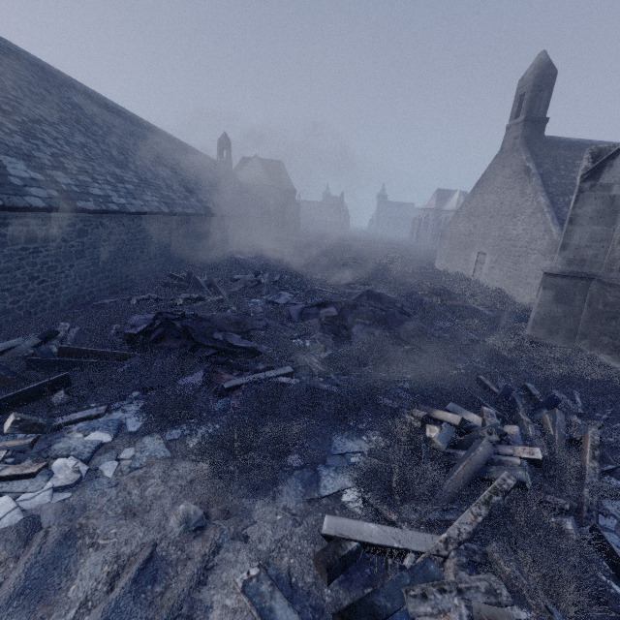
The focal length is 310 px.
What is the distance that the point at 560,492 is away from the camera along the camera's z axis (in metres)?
3.90

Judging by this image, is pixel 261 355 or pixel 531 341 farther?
pixel 531 341

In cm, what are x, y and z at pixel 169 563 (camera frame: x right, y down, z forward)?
(-128, 231, 282)

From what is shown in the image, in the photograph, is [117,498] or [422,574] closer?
[422,574]

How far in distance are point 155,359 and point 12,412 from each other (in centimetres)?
207

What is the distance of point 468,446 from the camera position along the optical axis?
14.0 ft

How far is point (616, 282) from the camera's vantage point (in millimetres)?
7785

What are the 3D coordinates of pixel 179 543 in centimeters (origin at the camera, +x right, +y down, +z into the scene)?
(-126, 226, 300)

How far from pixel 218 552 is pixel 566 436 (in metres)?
5.05

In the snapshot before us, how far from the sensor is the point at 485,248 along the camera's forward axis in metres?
20.2

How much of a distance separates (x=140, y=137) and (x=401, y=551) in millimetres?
24485

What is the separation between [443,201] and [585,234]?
226ft

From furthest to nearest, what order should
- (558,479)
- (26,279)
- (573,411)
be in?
(26,279) > (573,411) > (558,479)

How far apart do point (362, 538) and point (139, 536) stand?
2.18 metres

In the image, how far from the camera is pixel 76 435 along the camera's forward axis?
165 inches

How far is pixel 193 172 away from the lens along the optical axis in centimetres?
2472

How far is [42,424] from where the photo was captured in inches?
165

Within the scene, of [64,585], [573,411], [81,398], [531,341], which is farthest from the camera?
[531,341]

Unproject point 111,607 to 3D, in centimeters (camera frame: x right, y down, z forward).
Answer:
(-156, 234, 243)

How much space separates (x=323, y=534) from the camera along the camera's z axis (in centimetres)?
307

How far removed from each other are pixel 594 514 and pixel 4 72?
19124mm

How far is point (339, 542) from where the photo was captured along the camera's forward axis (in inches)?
119
